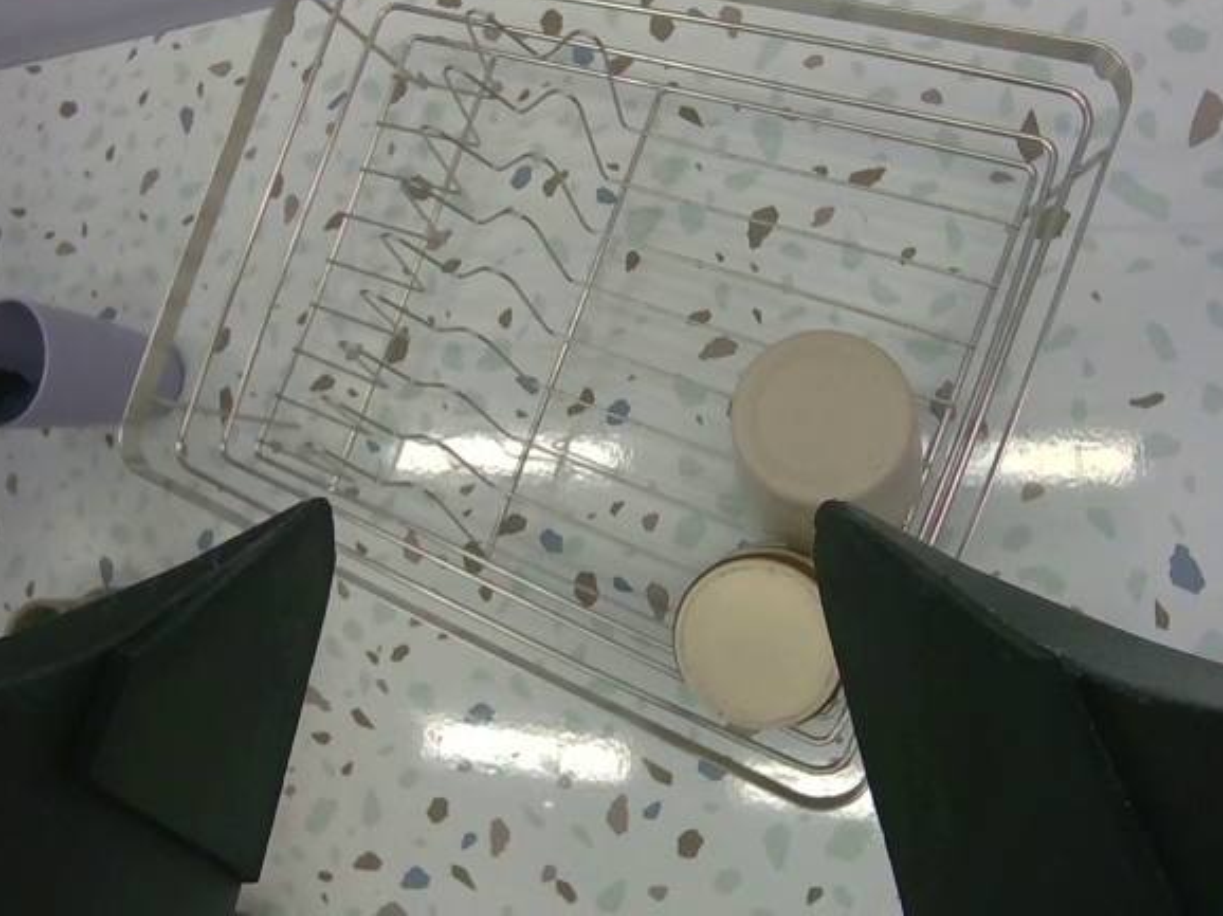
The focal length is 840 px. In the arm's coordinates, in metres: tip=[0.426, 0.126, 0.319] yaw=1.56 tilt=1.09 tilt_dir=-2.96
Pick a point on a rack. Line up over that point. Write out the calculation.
Rack: pixel (481, 286)
Spot straight below the gripper: (743, 551)
Offset right in the picture ≈ -0.167 m
Offset up in the picture ≈ 0.162 m
Picture right, in the arm's axes = (cos(yaw), sin(yaw)) = (cos(1.56), sin(1.56)) = (0.011, 1.000)
Picture up, in the arm's axes = (-sin(yaw), cos(yaw)) = (-1.000, 0.011)
Move = offset right * picture right + offset up * picture up = -0.167 * (0.011, 1.000) + 0.162 * (-1.000, 0.011) = (-0.164, -0.165) m
New position = tip + move = (0.426, 0.126) + (-0.164, -0.165) = (0.262, -0.039) m
Distance to move = sqrt((-0.164)^2 + (-0.165)^2) = 0.233 m
Already lined up (within 0.02 m)? 0.233 >= 0.02, so no
